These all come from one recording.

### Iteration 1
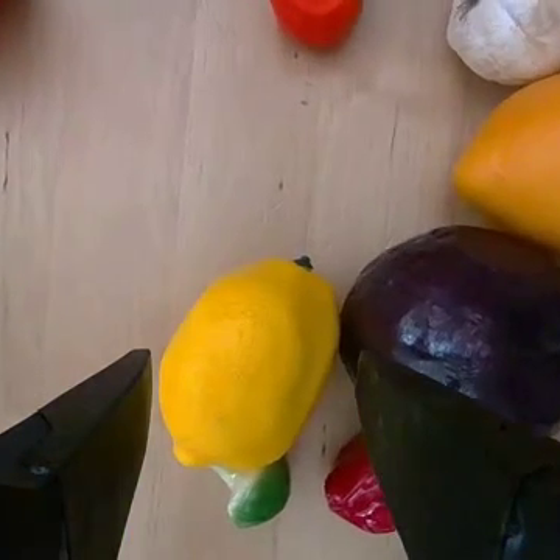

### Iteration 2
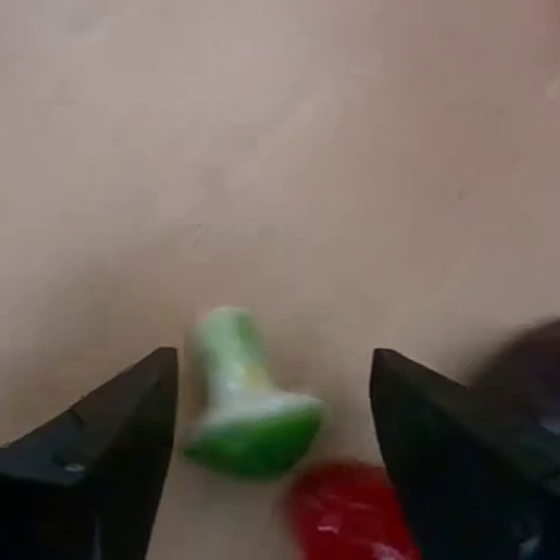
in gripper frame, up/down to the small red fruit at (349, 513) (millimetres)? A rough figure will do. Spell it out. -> Twenty-three millimetres down
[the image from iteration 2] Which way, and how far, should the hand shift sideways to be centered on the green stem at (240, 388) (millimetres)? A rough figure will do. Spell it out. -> Five millimetres left
